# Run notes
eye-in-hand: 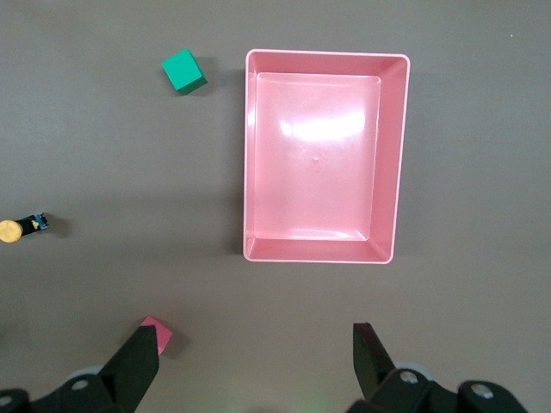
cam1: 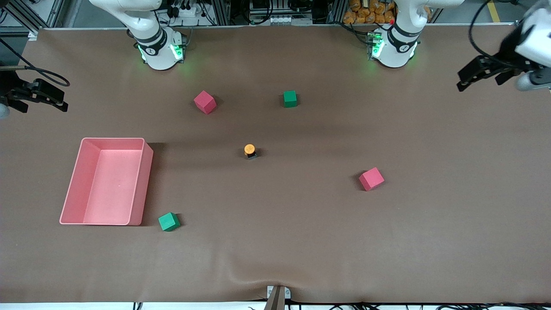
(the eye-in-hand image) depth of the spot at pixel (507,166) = 24.0 inches
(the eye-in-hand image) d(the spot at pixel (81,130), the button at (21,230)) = 7.7 inches
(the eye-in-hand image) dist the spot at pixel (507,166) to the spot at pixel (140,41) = 27.3 inches
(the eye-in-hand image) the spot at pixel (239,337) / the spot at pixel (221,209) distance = 10.4 inches
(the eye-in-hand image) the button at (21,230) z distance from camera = 21.0 inches
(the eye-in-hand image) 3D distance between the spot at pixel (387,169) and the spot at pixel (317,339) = 14.3 inches
